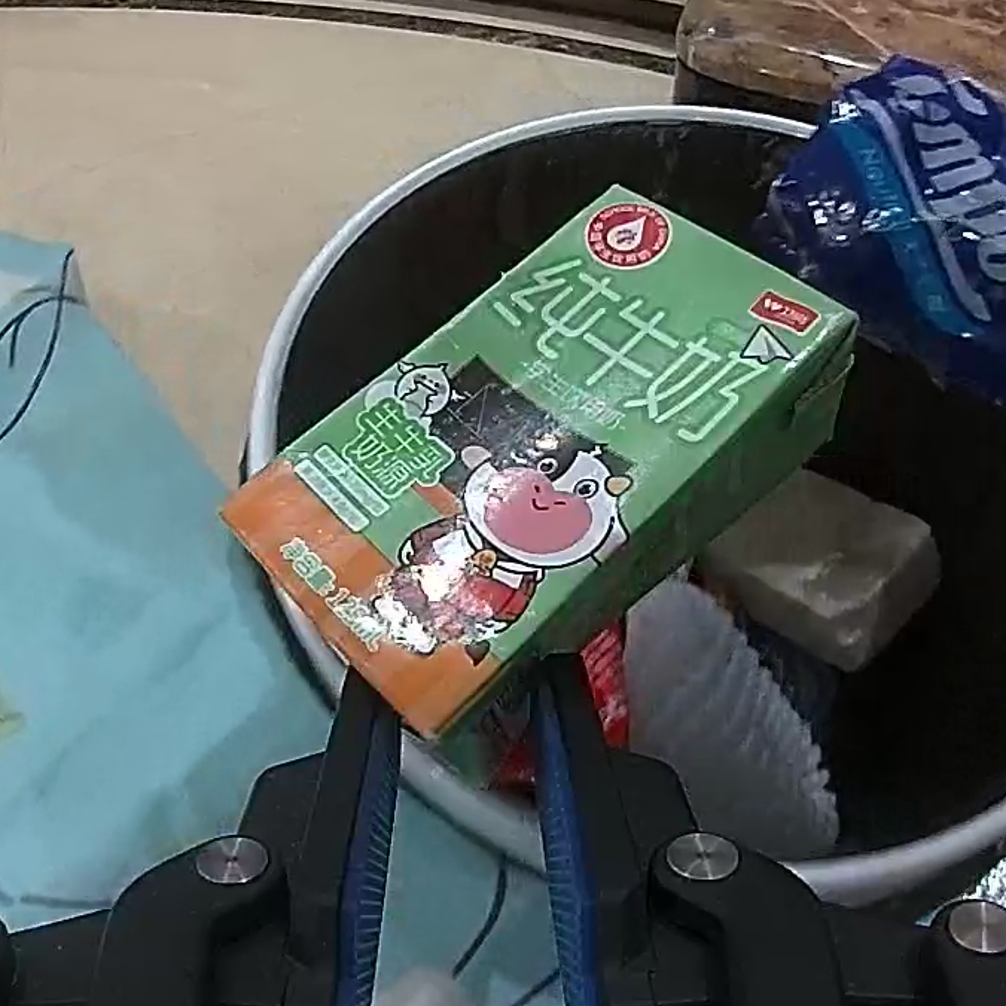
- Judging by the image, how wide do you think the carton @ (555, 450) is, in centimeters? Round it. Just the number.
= 4
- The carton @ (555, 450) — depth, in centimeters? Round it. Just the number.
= 12
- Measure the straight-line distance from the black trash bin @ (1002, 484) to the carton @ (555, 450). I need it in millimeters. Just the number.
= 169
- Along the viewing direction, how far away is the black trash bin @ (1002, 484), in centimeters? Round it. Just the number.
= 22
